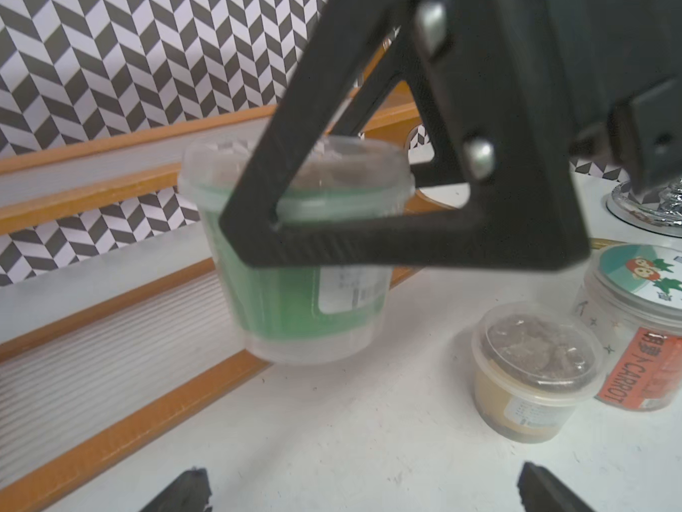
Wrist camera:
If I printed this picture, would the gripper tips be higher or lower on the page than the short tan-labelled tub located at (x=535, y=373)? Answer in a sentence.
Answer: The gripper tips are lower in the picture.
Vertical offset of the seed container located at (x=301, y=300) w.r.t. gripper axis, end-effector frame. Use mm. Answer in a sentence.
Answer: The tool-frame vertical offset from the gripper line to the seed container comes out to 30mm up.
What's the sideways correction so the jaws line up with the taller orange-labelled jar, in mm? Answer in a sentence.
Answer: The TCP must translate sideways to align with the taller orange-labelled jar, by 196mm right.
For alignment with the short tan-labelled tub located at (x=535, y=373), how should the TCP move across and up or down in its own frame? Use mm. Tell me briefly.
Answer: It's 117mm right and 51mm down.
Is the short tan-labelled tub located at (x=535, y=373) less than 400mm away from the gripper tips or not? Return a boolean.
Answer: True
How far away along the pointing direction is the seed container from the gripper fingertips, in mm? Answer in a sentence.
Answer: The axial distance from the jaws to the seed container is 37mm.
